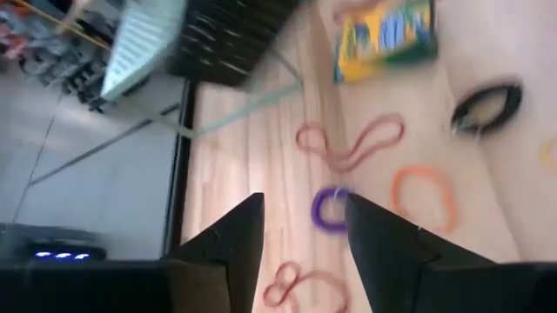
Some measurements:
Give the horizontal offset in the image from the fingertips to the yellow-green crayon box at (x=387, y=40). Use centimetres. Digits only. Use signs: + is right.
10.3
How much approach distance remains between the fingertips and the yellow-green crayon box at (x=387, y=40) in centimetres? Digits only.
22.7
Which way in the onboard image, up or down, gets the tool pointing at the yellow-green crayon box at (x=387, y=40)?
up
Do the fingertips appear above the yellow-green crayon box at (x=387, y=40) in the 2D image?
no
